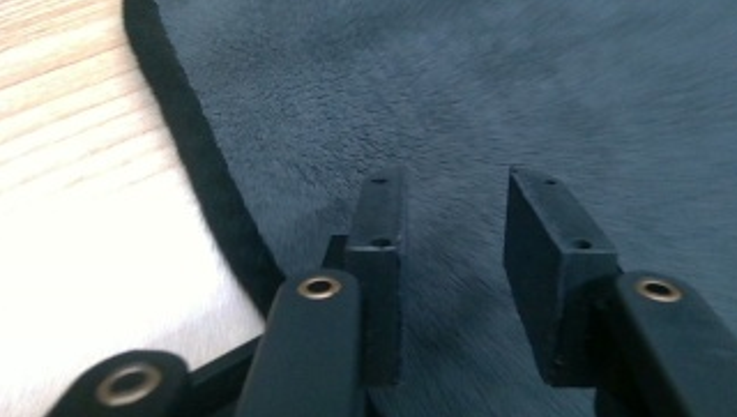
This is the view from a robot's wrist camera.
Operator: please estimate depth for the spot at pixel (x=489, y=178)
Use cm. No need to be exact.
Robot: ~13 centimeters
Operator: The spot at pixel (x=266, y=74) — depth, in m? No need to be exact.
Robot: ~0.14 meters
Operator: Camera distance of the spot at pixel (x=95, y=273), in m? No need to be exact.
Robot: ~0.12 meters
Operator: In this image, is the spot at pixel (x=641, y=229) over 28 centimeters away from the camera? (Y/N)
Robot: N
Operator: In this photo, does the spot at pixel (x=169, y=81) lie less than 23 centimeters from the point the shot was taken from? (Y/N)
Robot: Y
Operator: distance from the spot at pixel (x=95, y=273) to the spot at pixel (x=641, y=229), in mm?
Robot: ~135 millimeters
